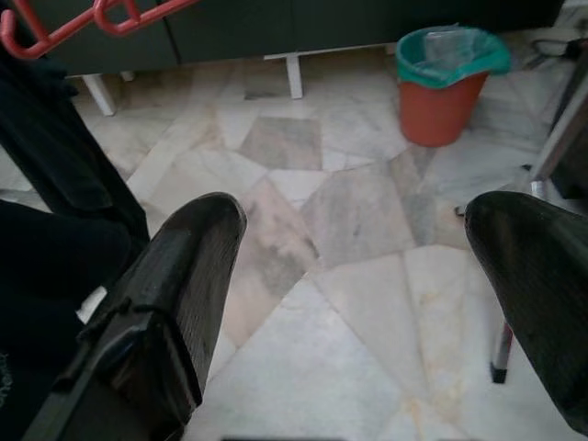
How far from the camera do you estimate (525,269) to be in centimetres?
7.8

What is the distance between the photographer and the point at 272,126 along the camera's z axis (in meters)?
1.267

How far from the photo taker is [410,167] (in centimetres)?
106.9

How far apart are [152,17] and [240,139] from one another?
939 millimetres

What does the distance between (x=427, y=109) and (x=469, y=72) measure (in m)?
0.150

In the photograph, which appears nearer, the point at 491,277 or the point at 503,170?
the point at 491,277

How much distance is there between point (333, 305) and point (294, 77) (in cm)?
81.4

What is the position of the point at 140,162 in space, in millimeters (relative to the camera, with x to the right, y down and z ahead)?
(-512, -178, 1226)

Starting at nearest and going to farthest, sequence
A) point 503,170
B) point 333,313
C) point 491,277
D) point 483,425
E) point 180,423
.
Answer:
point 180,423, point 491,277, point 483,425, point 333,313, point 503,170

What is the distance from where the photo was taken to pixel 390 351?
758 millimetres

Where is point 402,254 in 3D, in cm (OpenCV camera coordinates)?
(26.1, 9.2, 89.6)

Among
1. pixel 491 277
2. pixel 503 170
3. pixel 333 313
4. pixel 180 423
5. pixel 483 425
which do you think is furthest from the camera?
pixel 503 170

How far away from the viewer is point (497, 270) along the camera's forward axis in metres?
0.090

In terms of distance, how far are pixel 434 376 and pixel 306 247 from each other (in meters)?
0.400

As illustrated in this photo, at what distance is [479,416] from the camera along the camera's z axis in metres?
0.668

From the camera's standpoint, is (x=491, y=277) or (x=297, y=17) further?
(x=297, y=17)

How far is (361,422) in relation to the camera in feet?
2.246

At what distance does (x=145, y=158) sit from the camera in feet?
4.047

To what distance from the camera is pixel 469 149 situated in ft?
3.580

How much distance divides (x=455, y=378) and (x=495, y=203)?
0.744 m

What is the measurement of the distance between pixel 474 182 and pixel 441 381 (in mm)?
548

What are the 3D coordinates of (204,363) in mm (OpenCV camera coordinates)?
(-18, 29, 73)

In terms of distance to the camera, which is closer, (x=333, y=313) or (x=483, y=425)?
(x=483, y=425)
